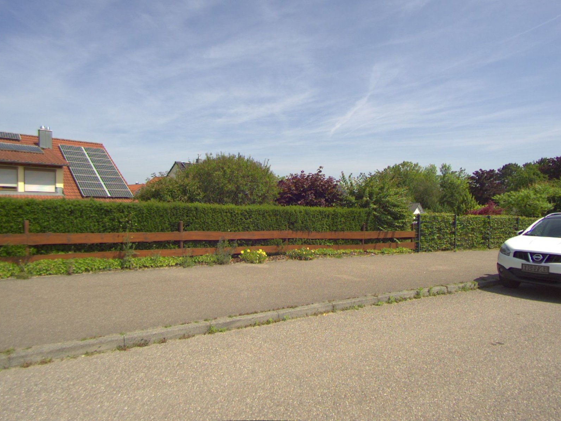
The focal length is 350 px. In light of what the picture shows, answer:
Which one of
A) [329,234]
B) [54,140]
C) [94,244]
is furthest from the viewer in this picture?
[54,140]

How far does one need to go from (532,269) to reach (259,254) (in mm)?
5455

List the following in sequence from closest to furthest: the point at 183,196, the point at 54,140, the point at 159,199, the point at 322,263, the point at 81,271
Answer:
1. the point at 81,271
2. the point at 159,199
3. the point at 322,263
4. the point at 183,196
5. the point at 54,140

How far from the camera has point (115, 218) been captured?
702 centimetres

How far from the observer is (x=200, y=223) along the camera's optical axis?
8072mm

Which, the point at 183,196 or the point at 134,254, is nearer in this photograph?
the point at 134,254

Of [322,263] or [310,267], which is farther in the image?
[322,263]

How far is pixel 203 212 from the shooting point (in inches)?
320

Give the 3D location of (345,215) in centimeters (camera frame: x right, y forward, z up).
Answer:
(201, 1076, -14)

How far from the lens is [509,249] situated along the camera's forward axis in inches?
287

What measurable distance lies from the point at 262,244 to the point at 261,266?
1.31 meters

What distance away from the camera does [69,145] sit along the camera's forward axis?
76.0 feet

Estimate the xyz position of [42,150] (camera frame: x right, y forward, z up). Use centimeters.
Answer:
(-1435, 2006, 347)

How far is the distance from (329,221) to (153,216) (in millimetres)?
5168

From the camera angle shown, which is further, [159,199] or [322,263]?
[322,263]

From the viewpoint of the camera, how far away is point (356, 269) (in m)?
7.97

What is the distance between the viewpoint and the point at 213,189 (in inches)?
385

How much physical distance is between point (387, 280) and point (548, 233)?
3631mm

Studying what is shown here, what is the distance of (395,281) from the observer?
7.01 m

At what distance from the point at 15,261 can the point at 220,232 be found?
13.3 feet

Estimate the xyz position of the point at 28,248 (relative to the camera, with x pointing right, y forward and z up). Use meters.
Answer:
(-4.65, 6.13, -0.67)

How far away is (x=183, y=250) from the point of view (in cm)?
774

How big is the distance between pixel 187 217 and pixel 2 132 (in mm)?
20841
